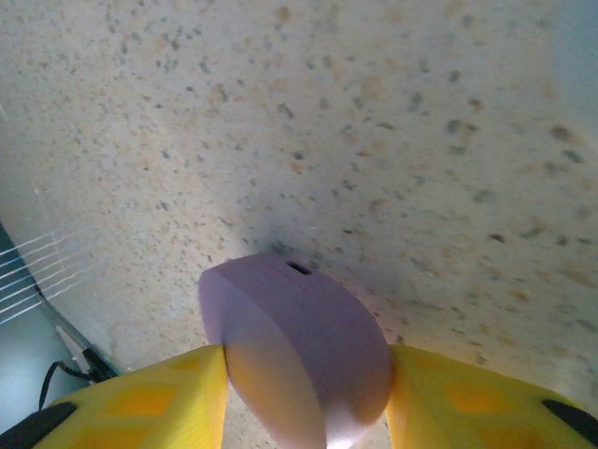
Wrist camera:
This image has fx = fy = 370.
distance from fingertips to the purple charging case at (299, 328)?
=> Around 0.025 m to the purple charging case at (299, 328).
